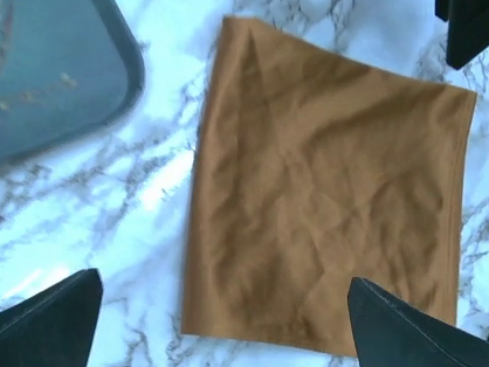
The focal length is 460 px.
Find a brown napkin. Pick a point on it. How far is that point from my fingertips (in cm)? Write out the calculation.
Where the fingertips would meet: pixel (220, 289), depth ~ 14.9 cm
Brown napkin: pixel (329, 172), depth ~ 37.5 cm
Ahead = object depth - fingertip depth = 37.5 - 14.9 = 22.6 cm
Right of the fingertips ~ 7.9 cm
Down from the fingertips ~ -6.7 cm
Distance = sqrt(ahead**2 + right**2 + down**2) = sqrt(22.6**2 + 7.9**2 + (-6.7)**2) = 24.9 cm
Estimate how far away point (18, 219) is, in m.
0.30
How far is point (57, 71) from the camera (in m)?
0.32
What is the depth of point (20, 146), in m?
0.31
